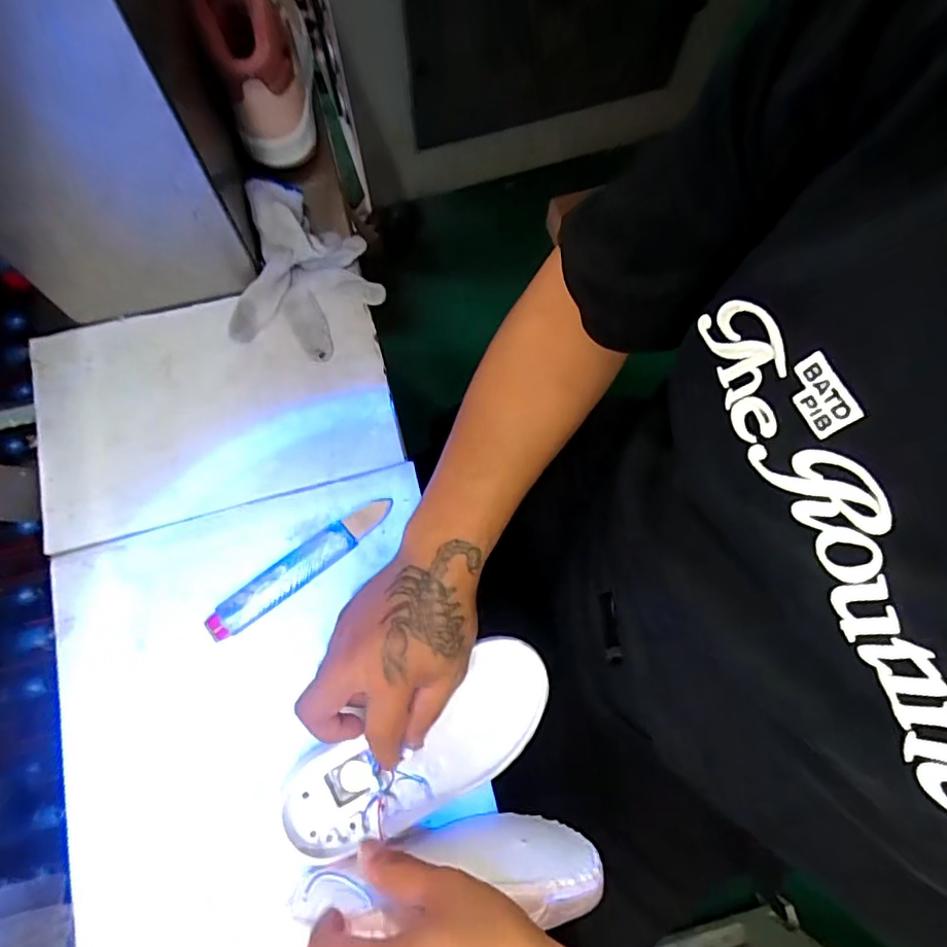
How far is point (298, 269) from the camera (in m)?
0.509
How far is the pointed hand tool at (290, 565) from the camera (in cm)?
46.1
